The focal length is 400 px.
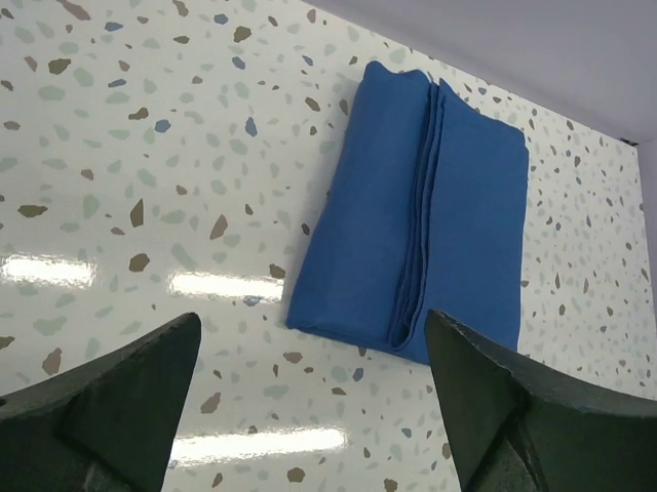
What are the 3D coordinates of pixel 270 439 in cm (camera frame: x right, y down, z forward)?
(-6.3, 18.5, 38.7)

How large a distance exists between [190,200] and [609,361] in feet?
2.286

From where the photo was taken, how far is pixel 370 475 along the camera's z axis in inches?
16.91

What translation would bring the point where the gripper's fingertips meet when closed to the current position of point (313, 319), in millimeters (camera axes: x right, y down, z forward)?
(-13, 43, 240)

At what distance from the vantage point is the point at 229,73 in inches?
16.81

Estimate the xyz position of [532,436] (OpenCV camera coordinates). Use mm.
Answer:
(35, 34, 71)

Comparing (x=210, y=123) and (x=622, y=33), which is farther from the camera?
(x=622, y=33)

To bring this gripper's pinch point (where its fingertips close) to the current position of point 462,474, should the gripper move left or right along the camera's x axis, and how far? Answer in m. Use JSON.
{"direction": "right", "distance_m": 0.043}

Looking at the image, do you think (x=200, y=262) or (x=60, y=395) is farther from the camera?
(x=200, y=262)

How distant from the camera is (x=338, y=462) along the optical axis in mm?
415

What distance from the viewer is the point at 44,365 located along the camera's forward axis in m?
0.315

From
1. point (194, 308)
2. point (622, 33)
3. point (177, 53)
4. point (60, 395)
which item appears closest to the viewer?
point (60, 395)

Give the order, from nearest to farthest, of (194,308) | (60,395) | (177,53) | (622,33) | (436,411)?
(60,395) → (194,308) → (177,53) → (436,411) → (622,33)

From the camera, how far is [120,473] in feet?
0.294

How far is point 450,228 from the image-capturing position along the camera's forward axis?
1.422 feet

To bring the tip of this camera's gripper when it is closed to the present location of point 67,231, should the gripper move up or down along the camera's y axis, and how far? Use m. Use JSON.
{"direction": "up", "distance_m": 0.040}

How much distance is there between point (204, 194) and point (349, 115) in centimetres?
20.7

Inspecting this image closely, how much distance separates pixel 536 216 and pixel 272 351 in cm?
46.8

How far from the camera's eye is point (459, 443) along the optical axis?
0.111 m

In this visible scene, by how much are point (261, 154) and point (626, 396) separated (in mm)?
401

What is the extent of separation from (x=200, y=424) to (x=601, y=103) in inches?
31.51

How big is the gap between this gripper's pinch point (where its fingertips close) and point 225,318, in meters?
0.260

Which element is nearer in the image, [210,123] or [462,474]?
[462,474]

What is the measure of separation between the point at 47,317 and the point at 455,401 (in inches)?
13.35

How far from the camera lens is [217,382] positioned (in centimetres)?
37.3

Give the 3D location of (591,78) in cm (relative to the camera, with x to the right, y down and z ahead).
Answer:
(41.1, -27.4, 63.4)

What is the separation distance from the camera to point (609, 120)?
2.468ft
